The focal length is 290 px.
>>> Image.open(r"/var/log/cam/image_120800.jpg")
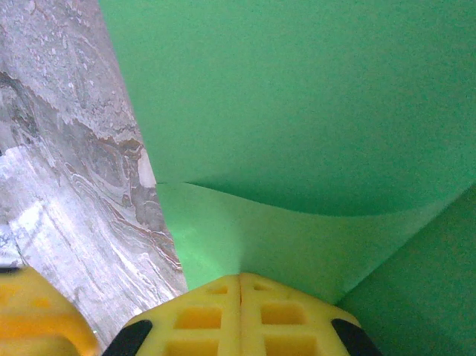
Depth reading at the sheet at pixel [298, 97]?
5.9 cm
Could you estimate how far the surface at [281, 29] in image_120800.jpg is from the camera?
5.7 cm
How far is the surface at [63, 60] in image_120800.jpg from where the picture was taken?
13.1 cm
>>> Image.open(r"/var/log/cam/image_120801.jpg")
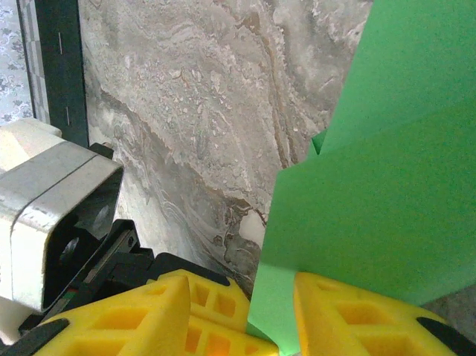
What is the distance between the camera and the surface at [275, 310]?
11.0 cm
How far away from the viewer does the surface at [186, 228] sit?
19.3 cm
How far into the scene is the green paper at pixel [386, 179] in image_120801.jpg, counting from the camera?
6.8 cm
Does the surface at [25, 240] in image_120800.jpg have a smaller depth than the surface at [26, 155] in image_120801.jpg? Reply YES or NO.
NO
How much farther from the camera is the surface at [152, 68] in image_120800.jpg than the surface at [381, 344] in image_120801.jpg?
3.0 cm
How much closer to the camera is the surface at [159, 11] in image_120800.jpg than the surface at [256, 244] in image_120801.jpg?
5.9 cm
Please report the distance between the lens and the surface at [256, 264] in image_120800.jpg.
8.6 cm
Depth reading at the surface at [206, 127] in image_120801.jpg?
15.6 cm
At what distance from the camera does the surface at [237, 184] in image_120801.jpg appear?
14.3 cm
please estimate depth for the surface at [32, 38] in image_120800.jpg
14.8 cm
